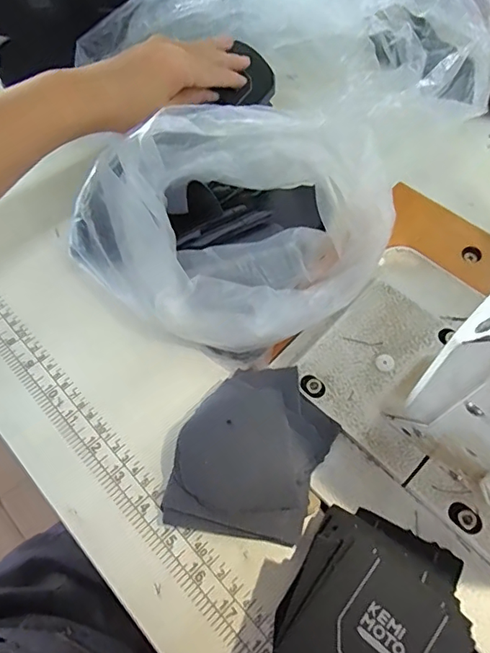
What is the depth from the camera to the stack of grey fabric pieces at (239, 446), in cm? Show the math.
Opposite edges: (285, 367), (242, 538)
Physical size across the line of sight ≈ 10.7 cm
Size in the image = √((285 - 242)² + (538 - 367)²) = 176 px
Focal length ≈ 480 px
Depth = focal length · physical size / size in the image = 480 · 10.7 / 176 = 29.2 cm
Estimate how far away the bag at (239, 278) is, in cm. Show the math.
Opposite edges: (70, 235), (390, 235)
Physical size across the line of sight ≈ 22.3 cm
Size in the image = 390 - 70 = 320 px
Depth = focal length · physical size / size in the image = 480 · 22.3 / 320 = 33.5 cm
